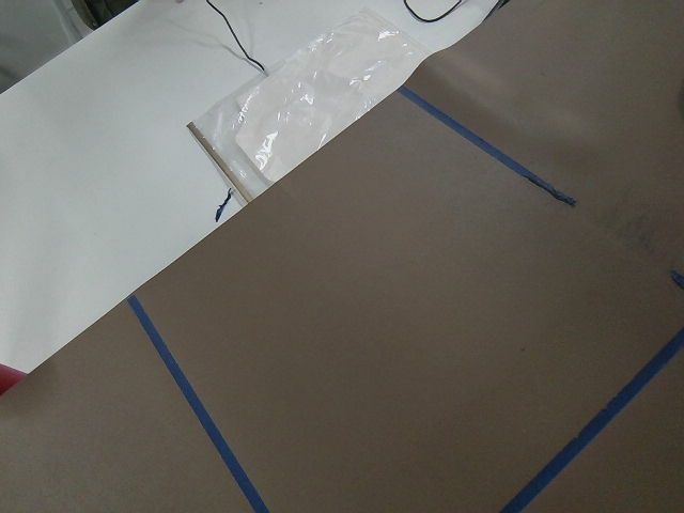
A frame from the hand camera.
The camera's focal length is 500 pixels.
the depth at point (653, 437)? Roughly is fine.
Somewhere near 39 cm.
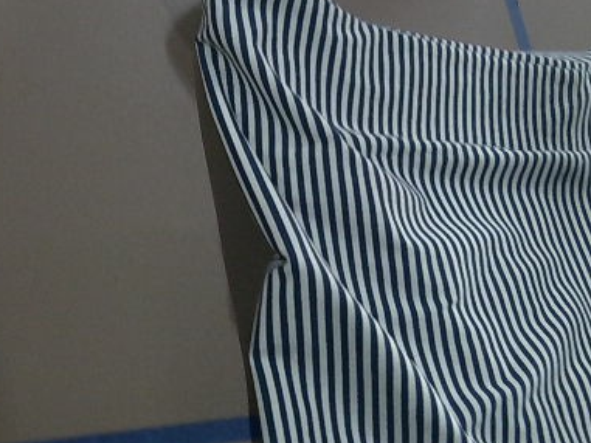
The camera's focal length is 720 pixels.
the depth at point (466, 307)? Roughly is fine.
Somewhere near 36 cm.
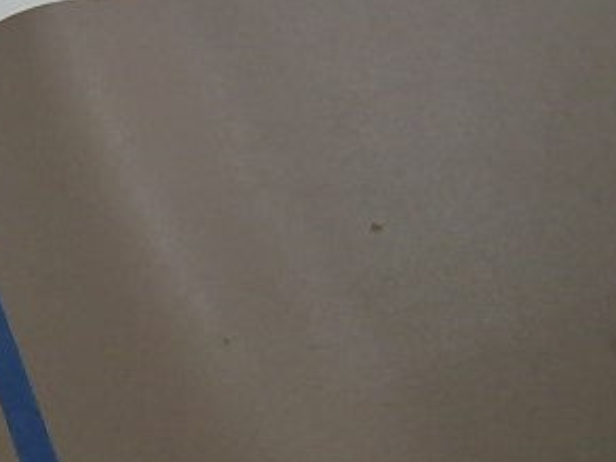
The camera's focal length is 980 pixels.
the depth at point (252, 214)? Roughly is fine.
Somewhere near 31 cm.
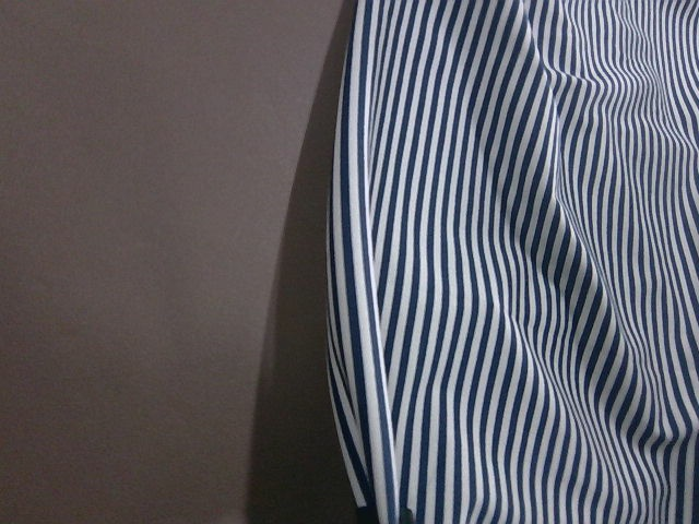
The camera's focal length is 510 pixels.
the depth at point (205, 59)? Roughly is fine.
Somewhere near 18 cm.
